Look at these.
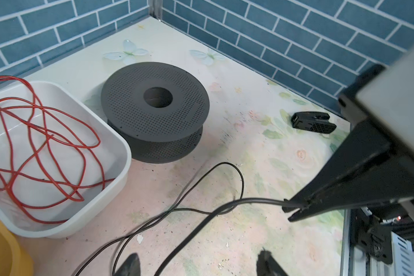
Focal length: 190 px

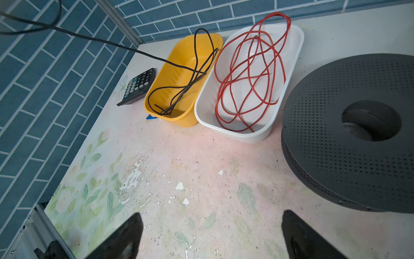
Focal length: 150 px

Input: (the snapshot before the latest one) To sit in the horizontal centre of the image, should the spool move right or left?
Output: right
